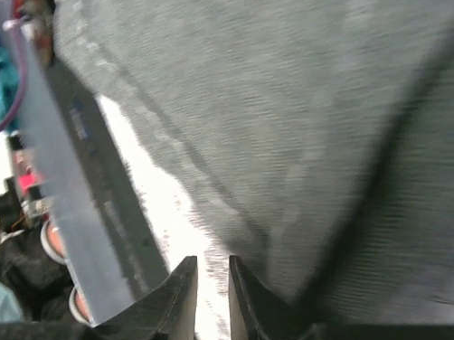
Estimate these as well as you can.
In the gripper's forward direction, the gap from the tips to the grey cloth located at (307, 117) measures 8 mm.
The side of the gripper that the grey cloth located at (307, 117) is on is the right.
